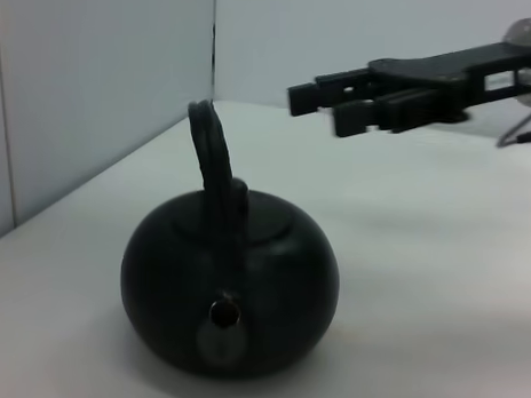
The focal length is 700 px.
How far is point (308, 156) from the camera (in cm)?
73.7
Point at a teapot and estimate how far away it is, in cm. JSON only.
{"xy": [229, 289], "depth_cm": 36.8}
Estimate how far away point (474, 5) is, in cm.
75.6
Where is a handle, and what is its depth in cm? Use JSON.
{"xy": [215, 158], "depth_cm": 35.4}
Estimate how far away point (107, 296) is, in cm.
49.2
